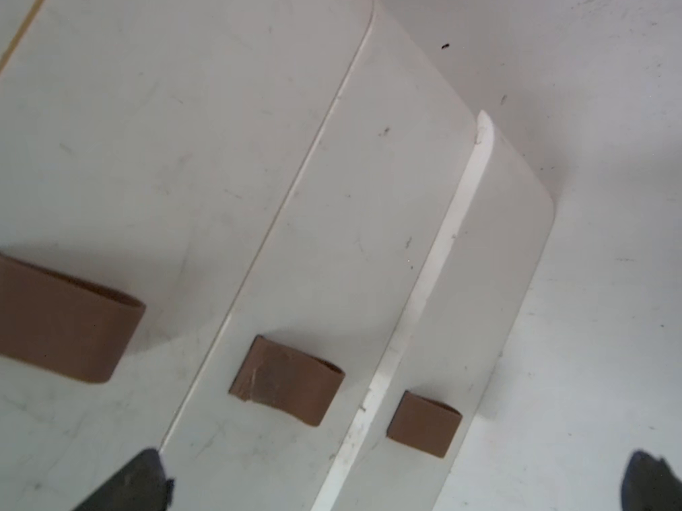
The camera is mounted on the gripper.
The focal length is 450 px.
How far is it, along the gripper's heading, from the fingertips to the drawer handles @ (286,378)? That'd be 5.9 cm.
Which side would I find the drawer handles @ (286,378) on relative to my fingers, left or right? For the drawer handles @ (286,378), it's left.
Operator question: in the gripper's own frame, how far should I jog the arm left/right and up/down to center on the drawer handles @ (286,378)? Go 3.7 cm left and 3.2 cm down.
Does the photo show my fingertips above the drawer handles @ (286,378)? No.
